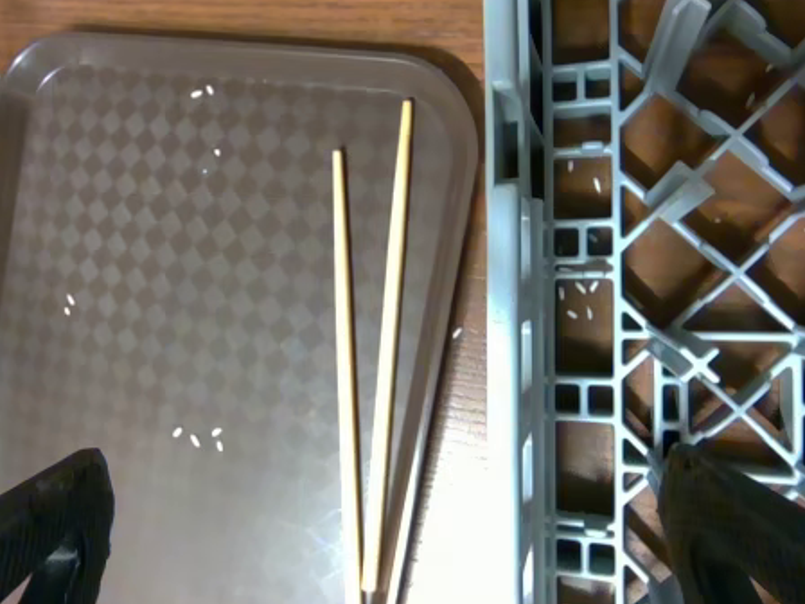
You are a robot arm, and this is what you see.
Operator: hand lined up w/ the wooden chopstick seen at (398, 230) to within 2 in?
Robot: yes
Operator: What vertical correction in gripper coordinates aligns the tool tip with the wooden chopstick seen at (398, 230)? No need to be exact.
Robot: 1 in down
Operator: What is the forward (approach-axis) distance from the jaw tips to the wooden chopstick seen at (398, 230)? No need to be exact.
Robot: 8 in
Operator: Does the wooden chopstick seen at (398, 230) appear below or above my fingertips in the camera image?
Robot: above
